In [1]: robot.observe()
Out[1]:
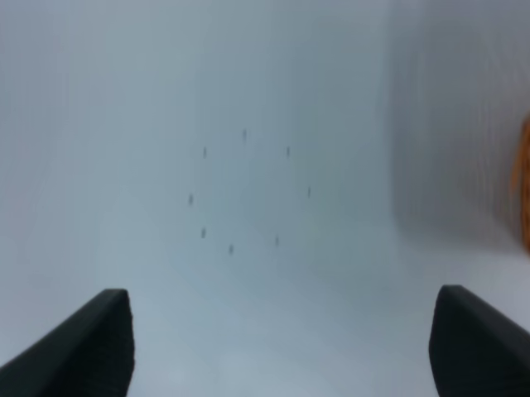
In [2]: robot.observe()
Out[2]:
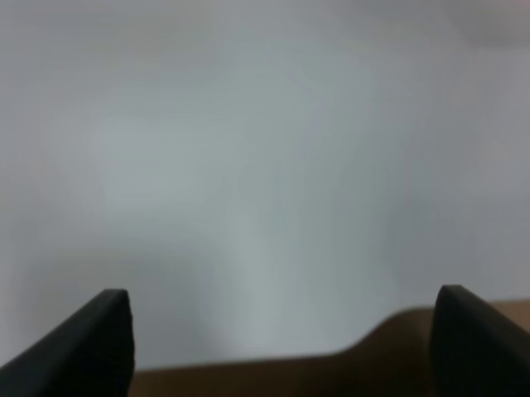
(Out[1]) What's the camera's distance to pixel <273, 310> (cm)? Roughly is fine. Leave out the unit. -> 38
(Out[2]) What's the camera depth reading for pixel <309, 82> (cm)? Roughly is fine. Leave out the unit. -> 37
